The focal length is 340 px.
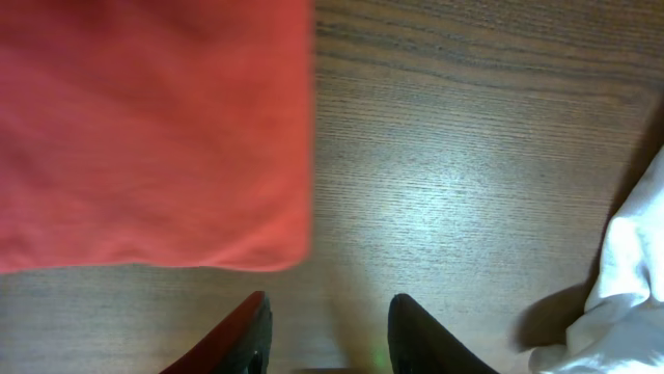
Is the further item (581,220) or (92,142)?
(581,220)

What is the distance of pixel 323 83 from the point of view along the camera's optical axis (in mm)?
184

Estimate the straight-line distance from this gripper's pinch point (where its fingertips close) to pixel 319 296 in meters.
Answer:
0.18

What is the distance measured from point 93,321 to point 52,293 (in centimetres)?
3.8

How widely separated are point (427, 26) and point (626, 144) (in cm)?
16.3

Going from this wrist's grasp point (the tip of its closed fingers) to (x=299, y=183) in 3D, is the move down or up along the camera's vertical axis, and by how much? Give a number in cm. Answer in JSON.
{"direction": "up", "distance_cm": 3.6}

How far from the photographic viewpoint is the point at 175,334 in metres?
0.28

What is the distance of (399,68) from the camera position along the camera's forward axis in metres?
0.18

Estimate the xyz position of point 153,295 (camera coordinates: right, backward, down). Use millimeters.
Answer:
(-134, -254, 83)

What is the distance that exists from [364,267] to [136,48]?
0.20 meters

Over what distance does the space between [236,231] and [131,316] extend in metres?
0.12

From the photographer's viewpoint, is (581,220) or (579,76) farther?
(581,220)

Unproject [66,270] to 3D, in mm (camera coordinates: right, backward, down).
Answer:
(-185, -235, 60)

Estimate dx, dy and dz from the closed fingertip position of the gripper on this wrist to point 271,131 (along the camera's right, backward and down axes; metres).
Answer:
(-0.033, -0.101, -0.066)

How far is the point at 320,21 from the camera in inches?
6.59

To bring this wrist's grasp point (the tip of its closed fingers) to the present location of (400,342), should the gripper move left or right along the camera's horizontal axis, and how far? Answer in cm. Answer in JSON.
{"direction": "right", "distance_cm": 1.8}

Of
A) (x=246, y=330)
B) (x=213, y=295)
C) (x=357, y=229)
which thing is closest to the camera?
(x=246, y=330)

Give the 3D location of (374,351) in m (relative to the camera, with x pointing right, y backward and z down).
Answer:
(0.042, -0.317, 0.156)

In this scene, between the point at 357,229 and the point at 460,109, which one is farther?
the point at 357,229

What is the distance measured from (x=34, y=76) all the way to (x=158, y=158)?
69 millimetres

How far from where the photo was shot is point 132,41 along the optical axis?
0.16m

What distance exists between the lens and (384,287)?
272mm

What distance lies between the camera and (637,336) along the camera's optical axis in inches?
10.76

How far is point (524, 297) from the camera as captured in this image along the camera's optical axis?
0.968 feet

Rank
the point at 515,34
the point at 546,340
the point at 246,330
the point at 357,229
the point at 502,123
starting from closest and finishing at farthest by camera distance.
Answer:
the point at 246,330
the point at 515,34
the point at 502,123
the point at 357,229
the point at 546,340

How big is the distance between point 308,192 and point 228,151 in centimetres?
5.6

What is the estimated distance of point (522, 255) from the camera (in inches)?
10.50
